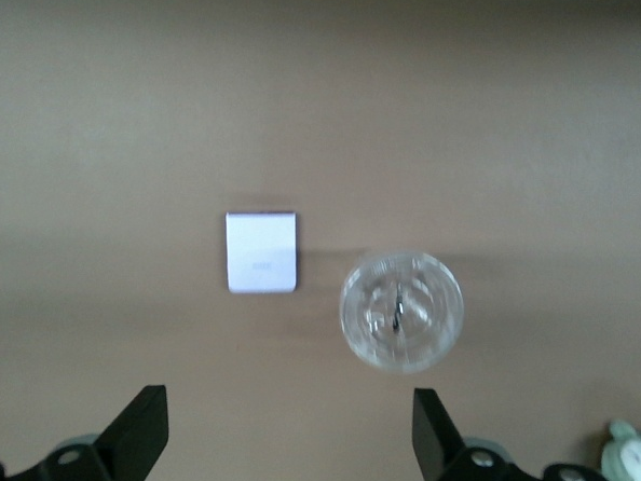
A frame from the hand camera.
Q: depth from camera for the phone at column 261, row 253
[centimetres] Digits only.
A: 45.8
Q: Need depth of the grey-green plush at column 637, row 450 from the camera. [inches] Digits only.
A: 18.2
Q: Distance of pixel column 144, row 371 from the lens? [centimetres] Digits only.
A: 48.7
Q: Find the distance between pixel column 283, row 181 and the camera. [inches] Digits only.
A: 18.1
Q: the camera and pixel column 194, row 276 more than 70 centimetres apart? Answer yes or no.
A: no
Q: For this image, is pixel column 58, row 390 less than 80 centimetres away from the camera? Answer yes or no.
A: yes
